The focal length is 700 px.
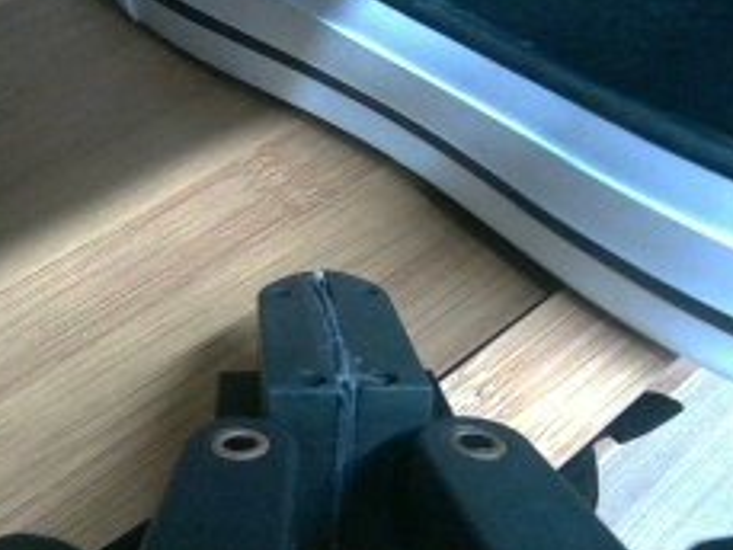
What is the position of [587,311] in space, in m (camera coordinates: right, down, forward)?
(0.036, 0.006, 0.124)

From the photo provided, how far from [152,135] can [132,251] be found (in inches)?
1.20

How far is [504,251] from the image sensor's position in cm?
13.3

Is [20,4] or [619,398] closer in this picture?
[619,398]

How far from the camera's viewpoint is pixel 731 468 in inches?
12.41

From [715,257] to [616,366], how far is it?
23mm

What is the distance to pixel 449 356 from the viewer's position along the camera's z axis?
0.385 ft

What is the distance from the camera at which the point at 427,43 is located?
0.12 metres

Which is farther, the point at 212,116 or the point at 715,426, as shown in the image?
the point at 715,426

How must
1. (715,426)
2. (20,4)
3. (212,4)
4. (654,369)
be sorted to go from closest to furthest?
1. (654,369)
2. (212,4)
3. (20,4)
4. (715,426)

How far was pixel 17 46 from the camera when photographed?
15.5cm

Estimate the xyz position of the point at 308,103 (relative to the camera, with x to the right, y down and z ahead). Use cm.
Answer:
(-1.2, -3.4, 14.1)

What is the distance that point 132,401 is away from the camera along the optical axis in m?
0.11

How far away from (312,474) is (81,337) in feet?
0.20

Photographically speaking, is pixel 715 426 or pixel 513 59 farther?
pixel 715 426

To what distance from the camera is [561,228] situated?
0.12 metres

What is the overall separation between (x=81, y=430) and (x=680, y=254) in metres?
0.09

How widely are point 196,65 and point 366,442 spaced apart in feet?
0.37

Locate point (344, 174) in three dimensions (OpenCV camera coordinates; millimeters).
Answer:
(-5, -20, 140)

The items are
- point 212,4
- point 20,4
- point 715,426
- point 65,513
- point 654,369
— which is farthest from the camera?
point 715,426

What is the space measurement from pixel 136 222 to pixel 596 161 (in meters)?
0.08

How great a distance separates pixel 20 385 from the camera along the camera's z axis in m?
0.11

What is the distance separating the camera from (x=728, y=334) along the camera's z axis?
115 millimetres
